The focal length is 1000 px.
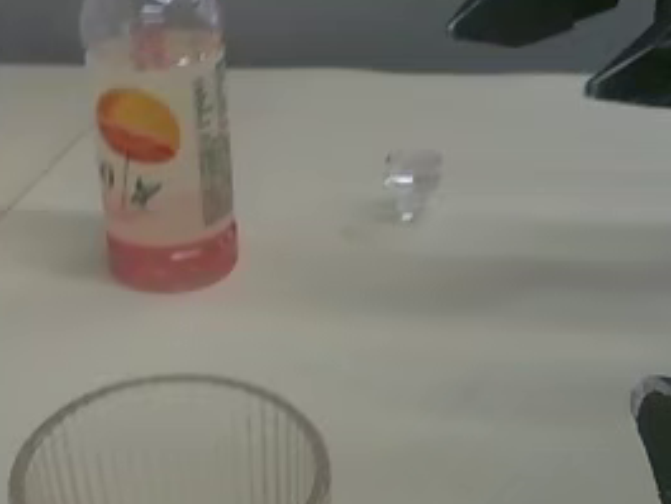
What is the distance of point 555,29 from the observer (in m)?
0.393

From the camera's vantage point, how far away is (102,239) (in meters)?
0.507

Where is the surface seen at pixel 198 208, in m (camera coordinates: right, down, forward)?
(-0.062, -0.019, 0.448)

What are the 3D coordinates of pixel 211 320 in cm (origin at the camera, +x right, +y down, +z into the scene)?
(-5.5, 3.0, 43.7)

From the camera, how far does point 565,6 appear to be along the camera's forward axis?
0.389 meters

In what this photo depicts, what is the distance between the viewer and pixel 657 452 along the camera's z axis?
0.328ft

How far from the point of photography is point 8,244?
1.647 ft

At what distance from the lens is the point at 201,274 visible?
459 millimetres

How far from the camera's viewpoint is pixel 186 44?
1.379 feet

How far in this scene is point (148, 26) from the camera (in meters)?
0.411

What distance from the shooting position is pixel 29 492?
0.200 meters

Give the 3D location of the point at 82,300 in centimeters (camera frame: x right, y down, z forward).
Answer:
(-11.7, 2.2, 45.3)
